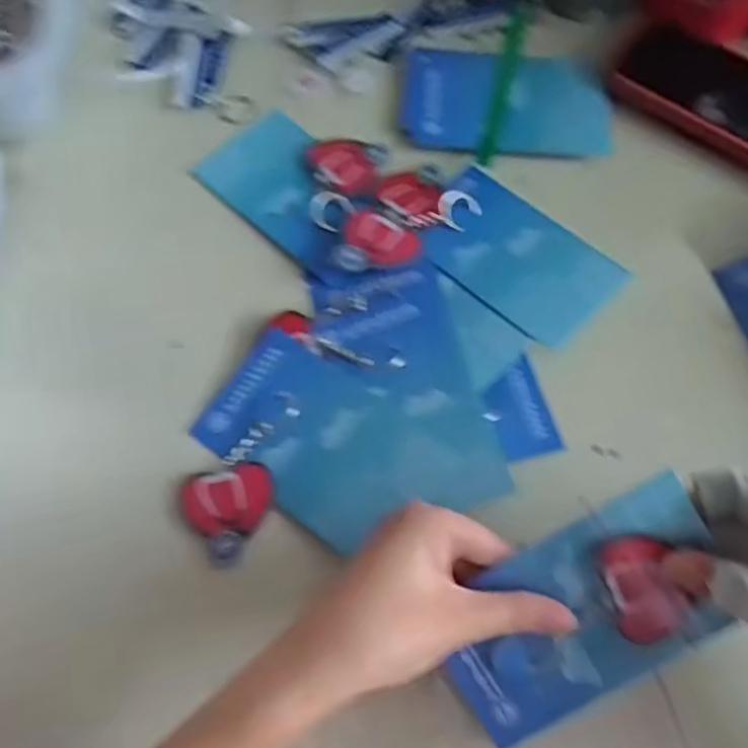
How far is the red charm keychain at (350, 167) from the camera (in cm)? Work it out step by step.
Edges: (306, 159), (384, 159)
True size ≈ 5.3 cm
Size in the image = 384 − 306 = 78 px
Focal length ≈ 690 px
Distance from the camera = focal length × true size / size in the image = 690 × 5.3 / 78 = 46.9 cm
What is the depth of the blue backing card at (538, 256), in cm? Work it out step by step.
Edges: (447, 187), (608, 299)
True size ≈ 12.5 cm
Size in the image = √((608 − 447)² + (299 − 187)²) = 196 px
Distance from the camera = focal length × true size / size in the image = 690 × 12.5 / 196 = 44.0 cm
